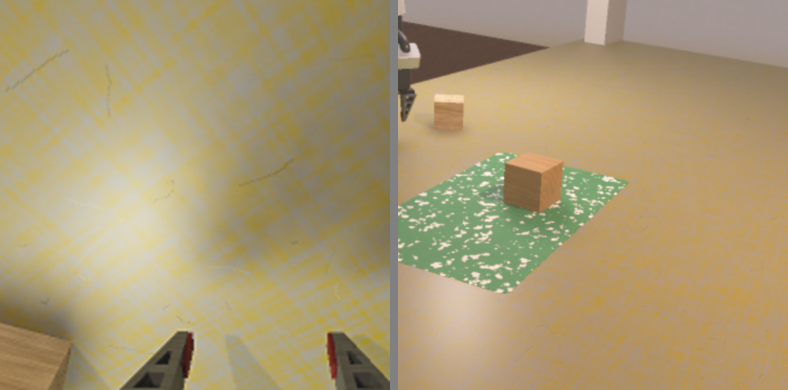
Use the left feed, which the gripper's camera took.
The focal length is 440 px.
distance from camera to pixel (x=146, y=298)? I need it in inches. 8 in
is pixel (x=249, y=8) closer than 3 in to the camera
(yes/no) no
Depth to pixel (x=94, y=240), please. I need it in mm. 185 mm
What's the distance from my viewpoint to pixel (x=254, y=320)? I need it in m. 0.19 m
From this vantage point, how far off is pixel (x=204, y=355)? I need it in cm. 21 cm
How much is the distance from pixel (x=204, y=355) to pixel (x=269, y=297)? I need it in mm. 48 mm
